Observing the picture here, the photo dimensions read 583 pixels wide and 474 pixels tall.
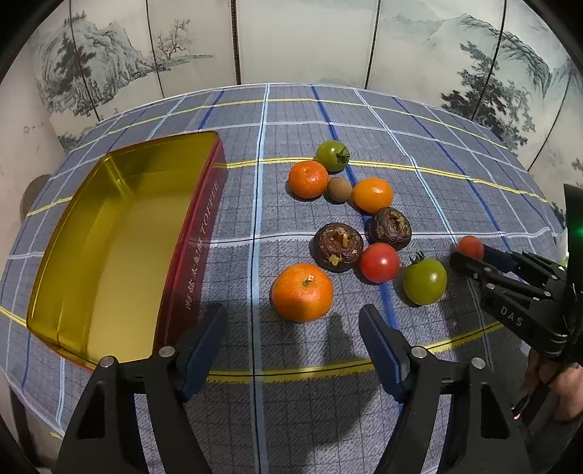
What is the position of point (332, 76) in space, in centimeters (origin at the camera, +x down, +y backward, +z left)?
(-64.7, -66.1, -15.4)

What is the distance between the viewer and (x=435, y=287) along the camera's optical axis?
0.136 m

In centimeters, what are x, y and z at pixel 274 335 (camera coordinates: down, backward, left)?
(6.2, -14.7, 1.2)

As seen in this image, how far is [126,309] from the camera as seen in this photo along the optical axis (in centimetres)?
14.9

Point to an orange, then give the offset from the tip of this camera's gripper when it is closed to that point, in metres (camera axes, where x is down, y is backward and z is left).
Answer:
[301, 292], offset (-0.007, -0.003, -0.006)

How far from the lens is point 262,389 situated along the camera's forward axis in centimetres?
12.6

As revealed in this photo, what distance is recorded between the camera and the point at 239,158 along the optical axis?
25.3 centimetres

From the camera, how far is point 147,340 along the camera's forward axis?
13.7 cm

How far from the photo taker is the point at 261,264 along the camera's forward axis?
17.6 cm

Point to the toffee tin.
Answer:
(120, 233)

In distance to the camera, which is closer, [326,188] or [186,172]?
[326,188]

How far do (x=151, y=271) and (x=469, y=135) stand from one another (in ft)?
2.223

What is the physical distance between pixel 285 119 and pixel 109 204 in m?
0.286

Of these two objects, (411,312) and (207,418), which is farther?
(411,312)

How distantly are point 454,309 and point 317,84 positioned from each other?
1.768ft

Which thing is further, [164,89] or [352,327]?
[164,89]

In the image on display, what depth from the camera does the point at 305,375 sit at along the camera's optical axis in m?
0.132

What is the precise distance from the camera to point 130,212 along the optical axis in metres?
0.206

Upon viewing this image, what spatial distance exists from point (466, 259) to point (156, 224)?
29.8 cm
